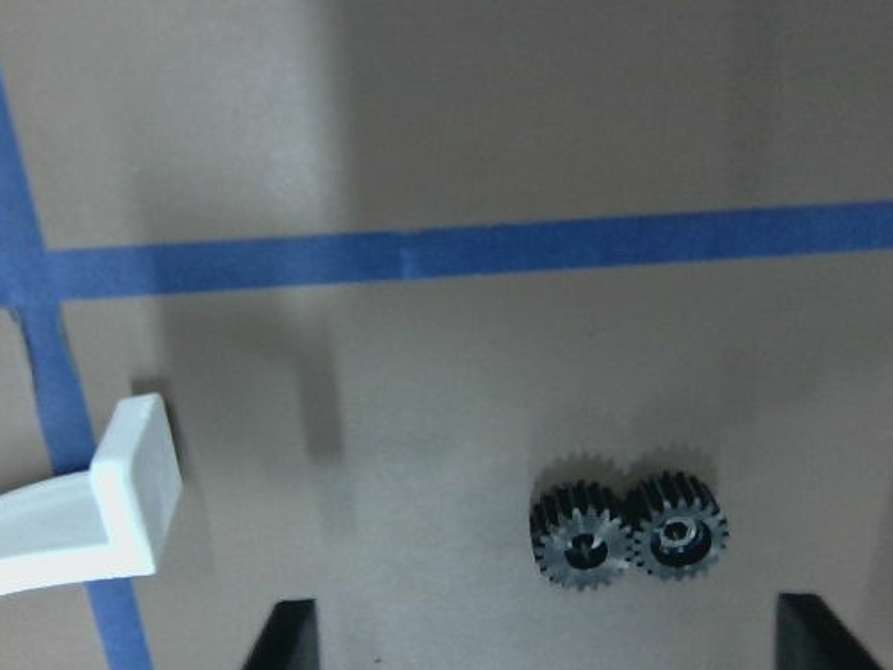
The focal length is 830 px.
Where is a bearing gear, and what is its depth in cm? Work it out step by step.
Location: (678, 528)
Opposite edges: (672, 473), (684, 576)
Span in pixels = √((684 − 672)² + (576 − 473)²) = 104 px
True span ≈ 2.2 cm
Distance = focal length × true span ÷ span in pixels = 830 × 2.2 ÷ 104 = 17.6 cm
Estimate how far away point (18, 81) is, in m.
0.142
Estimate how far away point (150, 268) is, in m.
0.156
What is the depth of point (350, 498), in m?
0.178
